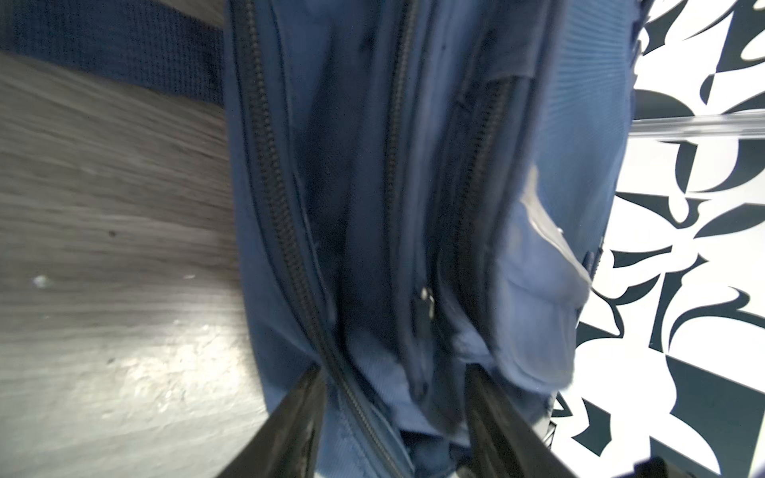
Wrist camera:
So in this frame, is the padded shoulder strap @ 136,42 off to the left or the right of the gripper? Left
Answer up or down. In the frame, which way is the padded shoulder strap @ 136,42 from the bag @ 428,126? Up
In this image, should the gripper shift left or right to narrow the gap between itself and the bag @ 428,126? Right
